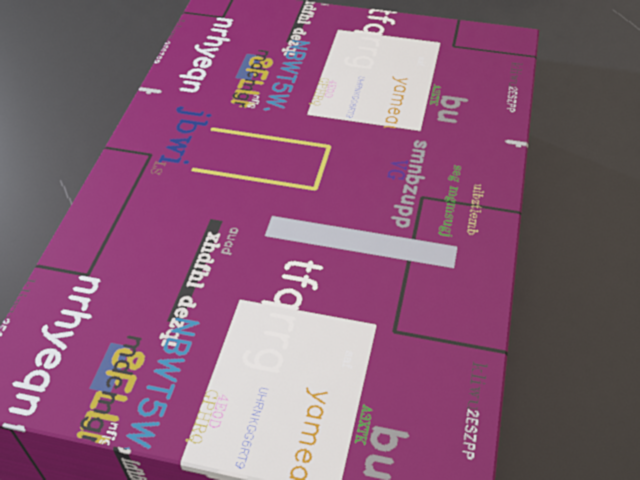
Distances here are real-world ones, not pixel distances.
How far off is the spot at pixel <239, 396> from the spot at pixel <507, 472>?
4.2 in
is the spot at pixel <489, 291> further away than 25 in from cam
no
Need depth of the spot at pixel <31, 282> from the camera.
10.5 in
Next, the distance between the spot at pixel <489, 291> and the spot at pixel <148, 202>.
4.8 in
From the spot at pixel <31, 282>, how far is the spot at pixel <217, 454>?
3.6 in
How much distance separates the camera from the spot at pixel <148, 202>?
11.3 in
